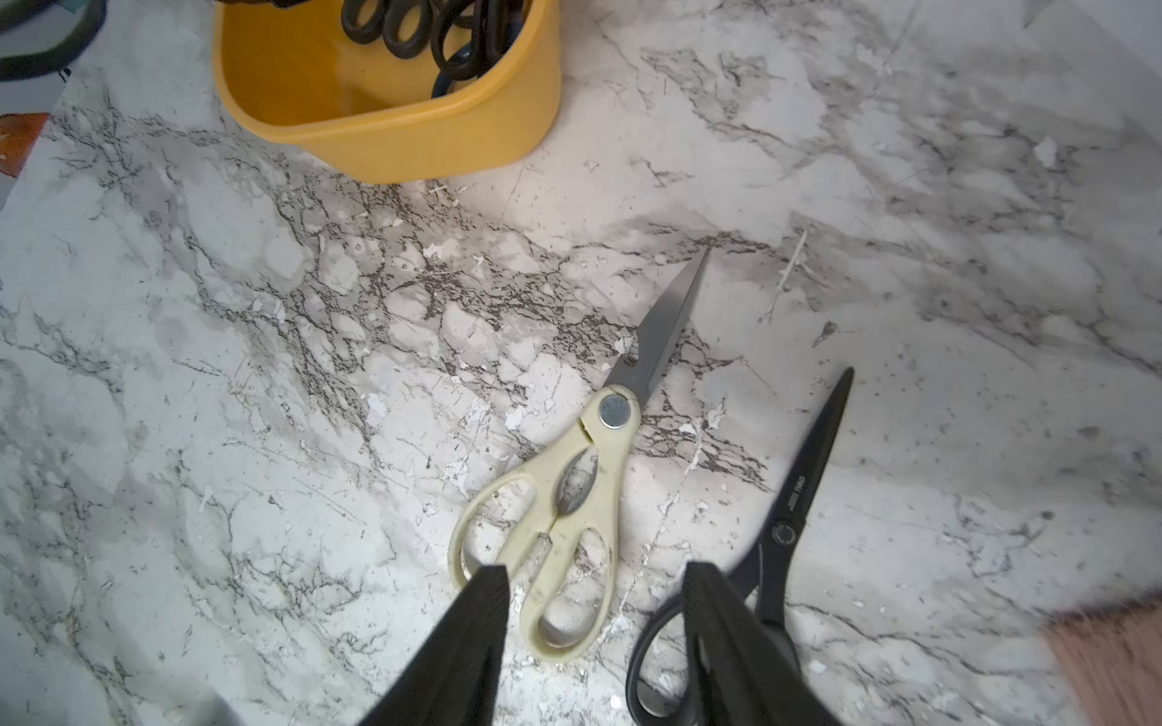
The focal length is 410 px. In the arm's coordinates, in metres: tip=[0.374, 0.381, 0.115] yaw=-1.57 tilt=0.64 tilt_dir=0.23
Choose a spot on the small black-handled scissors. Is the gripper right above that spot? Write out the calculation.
Small black-handled scissors: pixel (764, 568)
Where the gripper would land: (616, 515)
Gap right in the image ≈ 0.063 m
Gap up in the image ≈ -0.020 m
Image right, in the arm's axes = (cos(yaw), sin(yaw)) = (cos(-1.57), sin(-1.57)) = (0.001, -1.000)
Image up, in the arm's axes = (-sin(yaw), cos(yaw)) = (1.000, 0.001)
Move = gap right × image right + gap up × image up = 0.063 × (0.001, -1.000) + (-0.020) × (1.000, 0.001) = (-0.020, -0.063) m
New position = tip + move = (0.374, 0.381) + (-0.020, -0.063) = (0.354, 0.318) m
Length of the move = √((-0.020)² + (-0.063)²) = 0.066 m
Lined up (within 0.02 m)? 0.066 ≥ 0.02, so no
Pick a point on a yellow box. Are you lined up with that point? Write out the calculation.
Yellow box: pixel (324, 94)
Where the gripper would land: (616, 515)
Gap right in the image ≈ -0.165 m
Gap up in the image ≈ 0.212 m
Image right, in the arm's axes = (cos(yaw), sin(yaw)) = (cos(-1.57), sin(-1.57)) = (0.001, -1.000)
Image up, in the arm's axes = (-sin(yaw), cos(yaw)) = (1.000, 0.001)
Move = gap right × image right + gap up × image up = -0.165 × (0.001, -1.000) + 0.212 × (1.000, 0.001) = (0.212, 0.165) m
New position = tip + move = (0.374, 0.381) + (0.212, 0.165) = (0.586, 0.546) m
Length of the move = √(0.212² + 0.165²) = 0.269 m
Lined up (within 0.02 m)? 0.269 ≥ 0.02, so no
